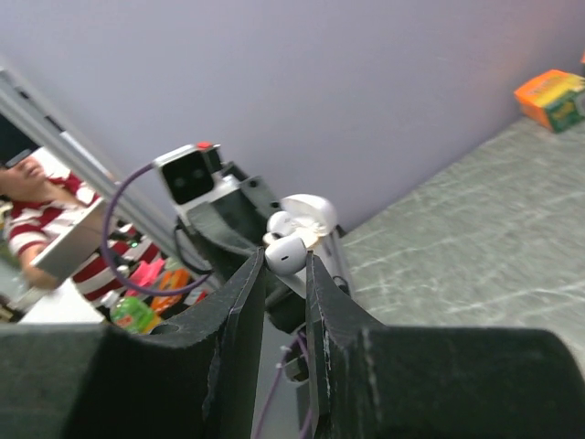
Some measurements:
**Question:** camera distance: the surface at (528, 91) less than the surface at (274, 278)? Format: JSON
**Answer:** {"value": false}

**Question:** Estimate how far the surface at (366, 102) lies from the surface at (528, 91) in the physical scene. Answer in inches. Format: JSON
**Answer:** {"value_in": 11}

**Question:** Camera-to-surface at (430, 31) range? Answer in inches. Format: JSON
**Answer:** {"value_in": 25}

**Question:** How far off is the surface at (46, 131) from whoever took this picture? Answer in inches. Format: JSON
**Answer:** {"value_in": 26}

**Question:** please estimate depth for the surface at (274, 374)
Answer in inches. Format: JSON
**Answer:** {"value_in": 23}

